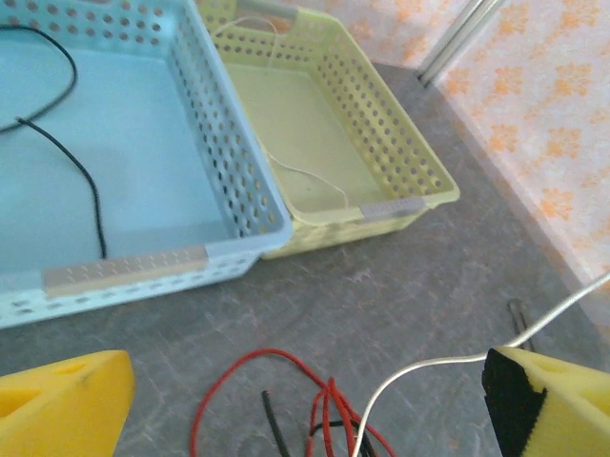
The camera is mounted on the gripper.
I need the approach-axis distance from the fingertips to the blue basket located at <151, 119>. Give it in metres. Number only. 0.30
How do I reposition the tool tip sideways and up or down so it's aimed at the blue basket located at <151, 119> (metres)? left: 0.15, then up: 0.01
how much further forward from the gripper tips to the yellow basket located at <327, 119>
Give it in metres. Number only. 0.43
L/R offset to the yellow basket located at <327, 119> from the tips (metres)? right: 0.03
